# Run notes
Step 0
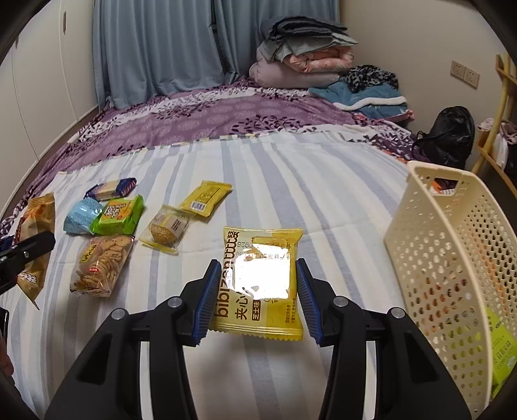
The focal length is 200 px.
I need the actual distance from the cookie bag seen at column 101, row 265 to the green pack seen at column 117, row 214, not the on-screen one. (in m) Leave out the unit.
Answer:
0.090
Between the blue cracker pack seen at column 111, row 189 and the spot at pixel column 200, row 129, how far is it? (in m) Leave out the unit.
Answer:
0.464
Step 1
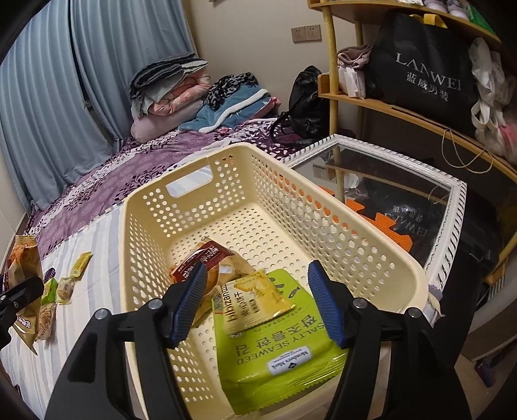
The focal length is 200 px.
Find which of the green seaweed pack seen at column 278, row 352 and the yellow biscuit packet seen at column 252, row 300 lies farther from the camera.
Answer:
yellow biscuit packet
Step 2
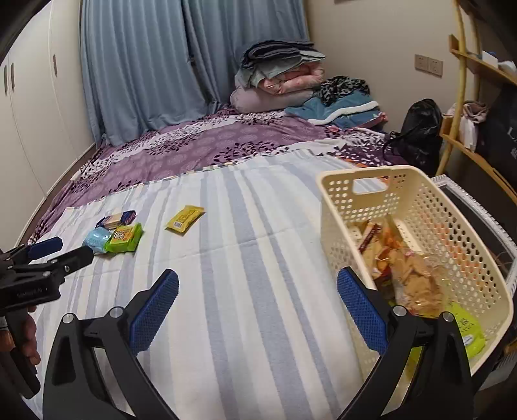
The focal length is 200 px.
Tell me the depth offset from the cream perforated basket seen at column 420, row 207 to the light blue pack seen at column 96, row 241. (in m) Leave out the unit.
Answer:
0.069
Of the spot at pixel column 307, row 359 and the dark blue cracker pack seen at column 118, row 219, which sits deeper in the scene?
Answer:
dark blue cracker pack seen at column 118, row 219
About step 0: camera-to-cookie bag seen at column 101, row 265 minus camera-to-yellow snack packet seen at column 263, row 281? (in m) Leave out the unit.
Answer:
0.049
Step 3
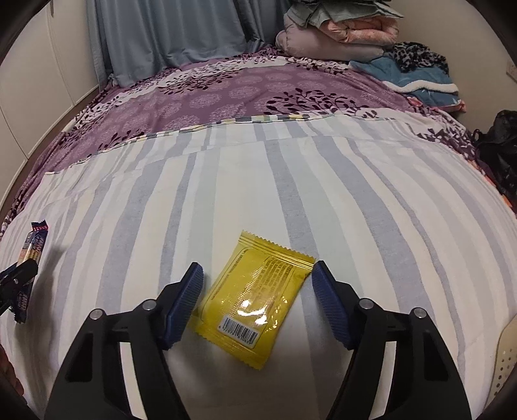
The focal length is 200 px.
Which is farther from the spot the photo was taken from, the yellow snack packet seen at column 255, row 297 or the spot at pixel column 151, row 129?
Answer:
spot at pixel column 151, row 129
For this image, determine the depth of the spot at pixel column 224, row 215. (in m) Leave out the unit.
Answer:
0.162
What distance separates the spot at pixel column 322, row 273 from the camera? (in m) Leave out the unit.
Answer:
0.100
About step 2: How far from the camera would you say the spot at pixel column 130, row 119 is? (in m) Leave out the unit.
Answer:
1.151
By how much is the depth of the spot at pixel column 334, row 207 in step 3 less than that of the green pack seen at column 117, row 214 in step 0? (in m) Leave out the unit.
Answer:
0.070
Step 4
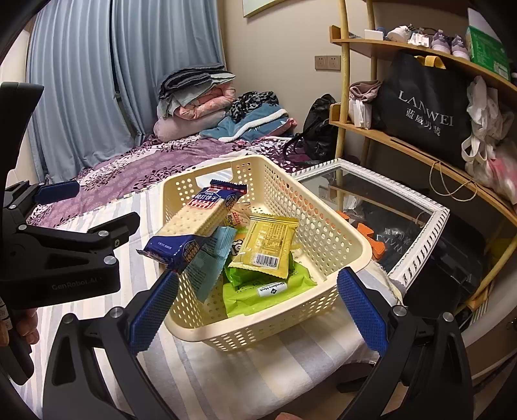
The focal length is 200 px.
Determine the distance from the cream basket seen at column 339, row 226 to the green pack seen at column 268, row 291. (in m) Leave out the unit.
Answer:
0.104
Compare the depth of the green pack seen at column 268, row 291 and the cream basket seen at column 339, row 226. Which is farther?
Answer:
cream basket
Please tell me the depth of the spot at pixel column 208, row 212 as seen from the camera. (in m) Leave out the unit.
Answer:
0.186
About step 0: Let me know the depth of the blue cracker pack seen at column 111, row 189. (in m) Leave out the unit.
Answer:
0.288
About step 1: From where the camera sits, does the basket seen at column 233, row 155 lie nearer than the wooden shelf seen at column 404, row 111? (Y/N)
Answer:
Y.
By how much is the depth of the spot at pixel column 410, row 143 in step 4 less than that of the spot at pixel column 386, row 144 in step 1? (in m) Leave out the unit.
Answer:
0.245
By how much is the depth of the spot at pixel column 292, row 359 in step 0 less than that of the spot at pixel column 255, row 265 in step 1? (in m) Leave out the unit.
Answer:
0.109
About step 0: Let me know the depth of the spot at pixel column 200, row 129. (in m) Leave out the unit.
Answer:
0.666
